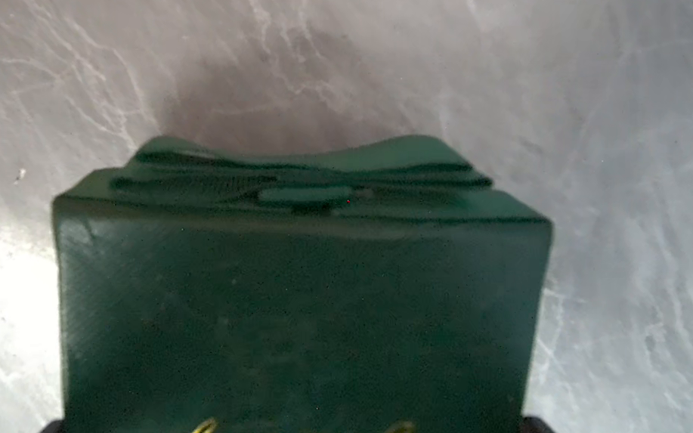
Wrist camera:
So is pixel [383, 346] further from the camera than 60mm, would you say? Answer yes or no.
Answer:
Yes
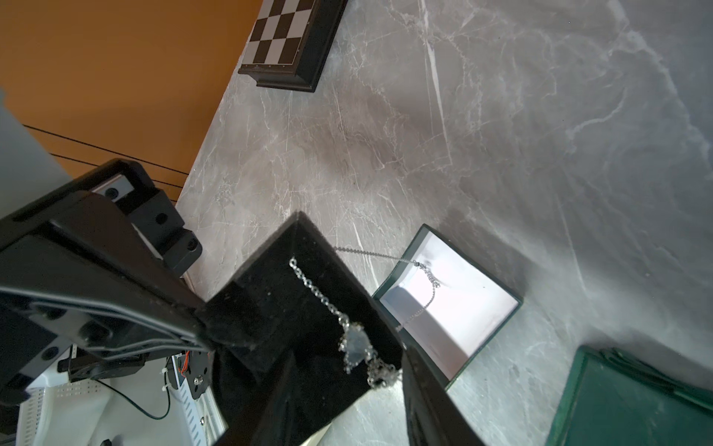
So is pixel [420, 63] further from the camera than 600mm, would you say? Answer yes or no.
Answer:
No
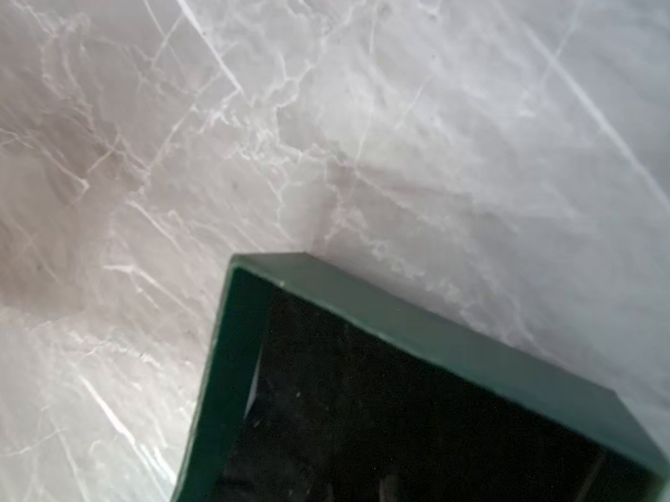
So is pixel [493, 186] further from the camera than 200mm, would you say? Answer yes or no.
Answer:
No
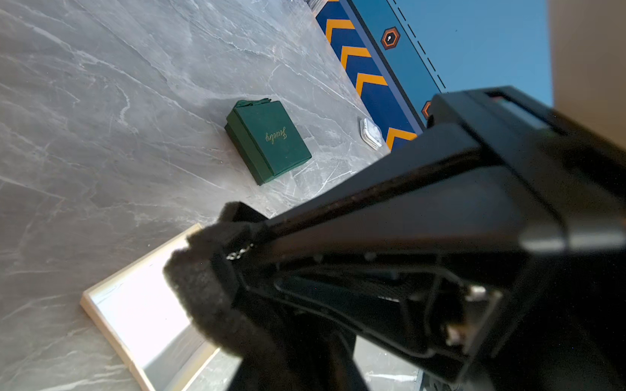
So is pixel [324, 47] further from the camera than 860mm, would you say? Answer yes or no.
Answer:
No
